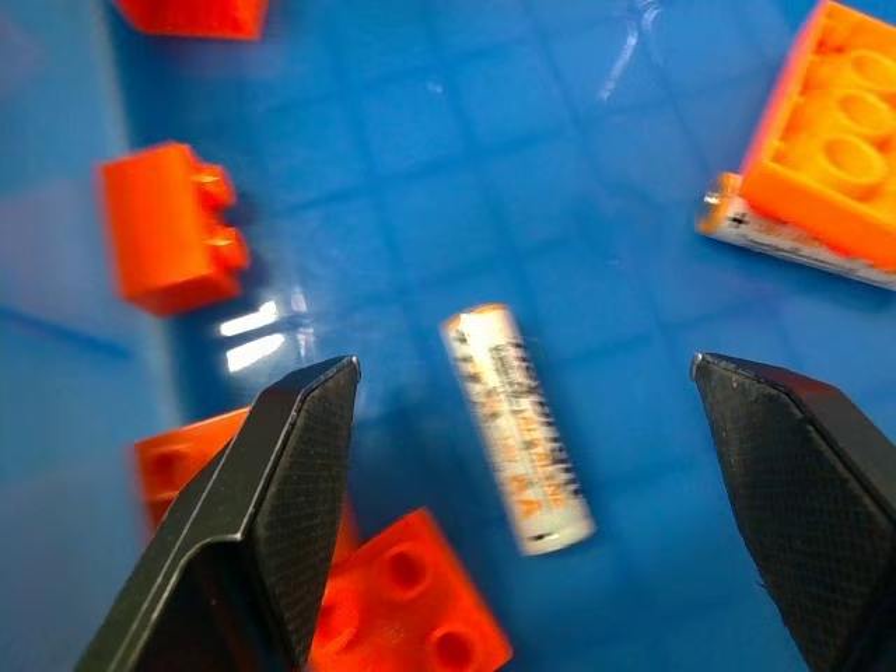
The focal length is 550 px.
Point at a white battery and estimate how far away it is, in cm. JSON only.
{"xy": [546, 504], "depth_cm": 11.0}
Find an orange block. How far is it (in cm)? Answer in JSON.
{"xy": [178, 258], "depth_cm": 11.3}
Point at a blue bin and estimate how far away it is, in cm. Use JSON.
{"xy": [434, 160], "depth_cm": 14.1}
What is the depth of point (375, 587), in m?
0.098
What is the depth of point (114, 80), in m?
0.139
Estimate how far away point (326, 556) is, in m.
0.081
